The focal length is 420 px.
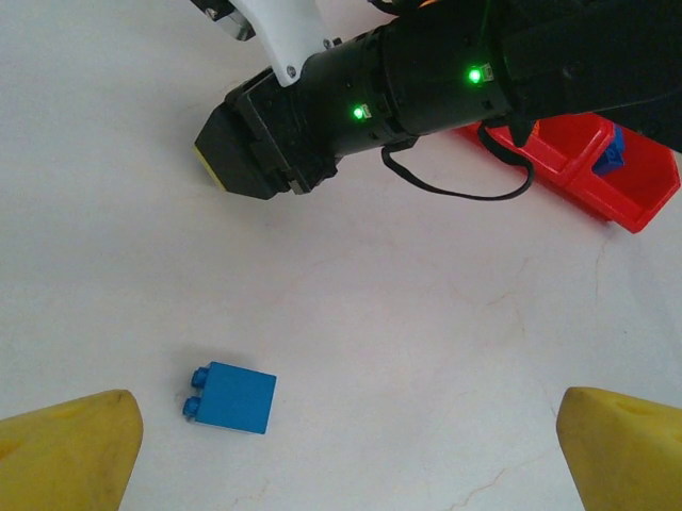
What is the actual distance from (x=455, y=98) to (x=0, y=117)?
0.269m

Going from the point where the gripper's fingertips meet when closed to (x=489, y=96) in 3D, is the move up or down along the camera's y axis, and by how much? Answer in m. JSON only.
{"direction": "up", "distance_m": 0.098}

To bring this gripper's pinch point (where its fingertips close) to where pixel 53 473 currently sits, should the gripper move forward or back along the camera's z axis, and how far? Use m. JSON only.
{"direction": "back", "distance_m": 0.024}

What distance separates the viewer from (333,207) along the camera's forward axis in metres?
0.340

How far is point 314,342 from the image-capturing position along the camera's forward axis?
292mm

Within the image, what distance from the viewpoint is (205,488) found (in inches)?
9.15

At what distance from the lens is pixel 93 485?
79 millimetres

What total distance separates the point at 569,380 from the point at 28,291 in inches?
16.87

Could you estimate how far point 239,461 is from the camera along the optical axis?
0.245 metres

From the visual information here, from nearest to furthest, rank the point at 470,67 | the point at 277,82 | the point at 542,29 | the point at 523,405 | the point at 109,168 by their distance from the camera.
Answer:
the point at 542,29 < the point at 470,67 < the point at 277,82 < the point at 109,168 < the point at 523,405

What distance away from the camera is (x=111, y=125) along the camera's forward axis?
0.283 metres

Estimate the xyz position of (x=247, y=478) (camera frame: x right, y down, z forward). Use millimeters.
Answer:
(-55, 131, 243)

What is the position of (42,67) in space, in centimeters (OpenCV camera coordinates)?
(-19.9, -12.5, 27.6)

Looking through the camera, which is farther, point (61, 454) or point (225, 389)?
point (225, 389)

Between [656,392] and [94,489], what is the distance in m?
0.534

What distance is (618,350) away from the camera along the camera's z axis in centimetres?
43.6

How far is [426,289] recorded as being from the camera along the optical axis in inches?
13.87

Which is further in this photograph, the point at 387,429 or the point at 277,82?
the point at 387,429

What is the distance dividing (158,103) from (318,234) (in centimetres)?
15.1

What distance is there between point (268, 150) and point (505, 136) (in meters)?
0.289

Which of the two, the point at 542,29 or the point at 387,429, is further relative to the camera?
the point at 387,429

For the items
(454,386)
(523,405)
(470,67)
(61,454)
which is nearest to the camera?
(61,454)

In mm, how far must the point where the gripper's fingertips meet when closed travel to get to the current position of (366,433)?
210

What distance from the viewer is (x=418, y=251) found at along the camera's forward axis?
0.363 m

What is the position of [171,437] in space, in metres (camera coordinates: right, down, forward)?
(-0.096, 0.103, 0.234)

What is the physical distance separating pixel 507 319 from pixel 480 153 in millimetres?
182

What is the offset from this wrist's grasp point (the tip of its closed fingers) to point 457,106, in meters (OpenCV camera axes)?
(0.048, -0.098, 0.084)
